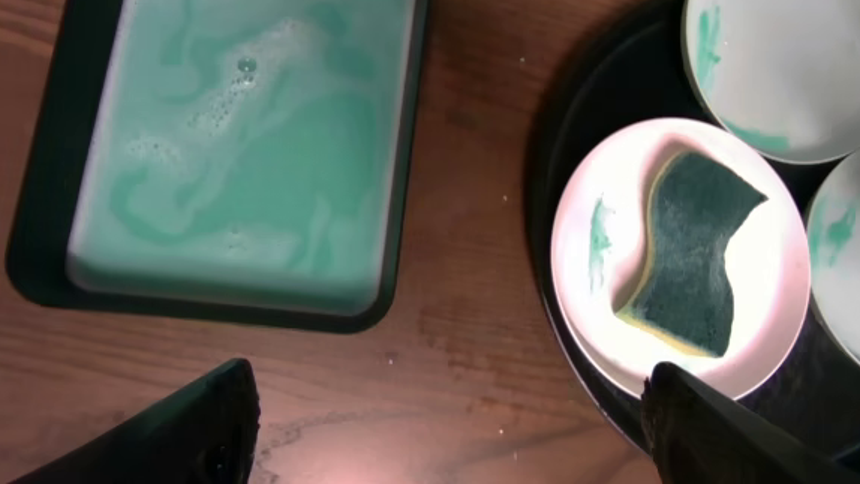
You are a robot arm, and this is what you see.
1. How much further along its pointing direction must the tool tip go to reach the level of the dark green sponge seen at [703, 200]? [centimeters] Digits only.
20.3
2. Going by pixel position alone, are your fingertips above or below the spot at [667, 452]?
above
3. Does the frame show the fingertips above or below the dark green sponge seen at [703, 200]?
below
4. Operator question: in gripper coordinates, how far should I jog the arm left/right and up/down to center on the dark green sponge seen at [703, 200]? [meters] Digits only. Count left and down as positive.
(-0.156, 0.052)
